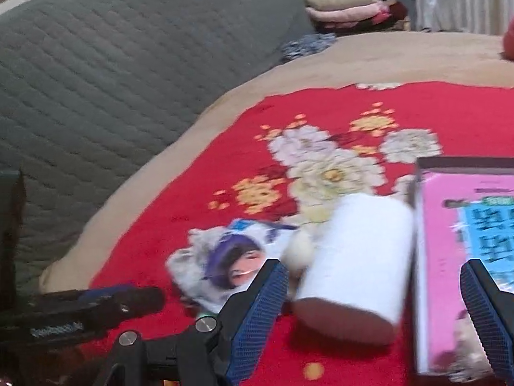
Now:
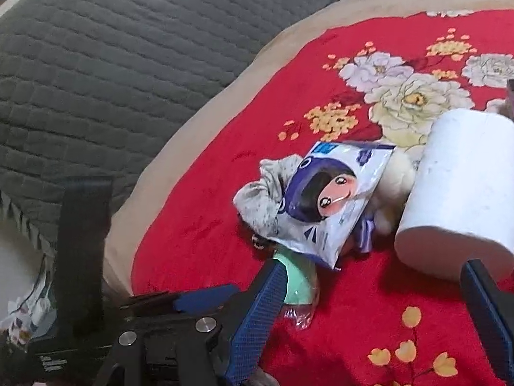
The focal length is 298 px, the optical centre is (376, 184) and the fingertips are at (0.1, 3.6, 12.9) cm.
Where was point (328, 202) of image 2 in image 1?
[238, 273]
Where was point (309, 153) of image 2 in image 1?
[228, 228]
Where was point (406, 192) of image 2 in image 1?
[304, 267]
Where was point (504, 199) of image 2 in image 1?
[387, 275]
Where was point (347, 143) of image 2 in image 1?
[260, 221]
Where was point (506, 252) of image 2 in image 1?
[385, 321]
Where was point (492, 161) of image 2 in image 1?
[377, 243]
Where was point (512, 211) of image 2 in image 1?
[394, 286]
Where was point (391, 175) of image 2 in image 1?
[294, 252]
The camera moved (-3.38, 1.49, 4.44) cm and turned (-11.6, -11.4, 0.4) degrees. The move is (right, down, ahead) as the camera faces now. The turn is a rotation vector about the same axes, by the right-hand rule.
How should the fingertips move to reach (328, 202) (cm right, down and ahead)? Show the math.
In image 1: (238, 273)
Lens distortion: too large to triangulate
Depth by eye ≈ 21.0 cm
Right of the camera = (x - centre x) * depth / focal length = (328 - 376) * 21.0 / 298 = -3.4 cm
Down from the camera = (y - centre y) * depth / focal length = (202 - 184) * 21.0 / 298 = 1.3 cm
Offset = (right, down, depth) - fingertips = (-3.4, 1.3, 21.0) - (0.1, 3.6, 12.9) = (-3.5, -2.3, 8.1) cm
Between the fingers? no
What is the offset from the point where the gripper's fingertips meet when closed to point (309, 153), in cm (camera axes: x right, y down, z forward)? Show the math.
In image 1: (228, 228)
Lens distortion: too large to triangulate
Depth by eye ≈ 25.4 cm
Right of the camera = (x - centre x) * depth / focal length = (309 - 376) * 25.4 / 298 = -5.7 cm
Down from the camera = (y - centre y) * depth / focal length = (153 - 184) * 25.4 / 298 = -2.6 cm
Offset = (right, down, depth) - fingertips = (-5.7, -2.6, 25.4) - (0.1, 3.6, 12.9) = (-5.8, -6.2, 12.5) cm
Between the fingers? no
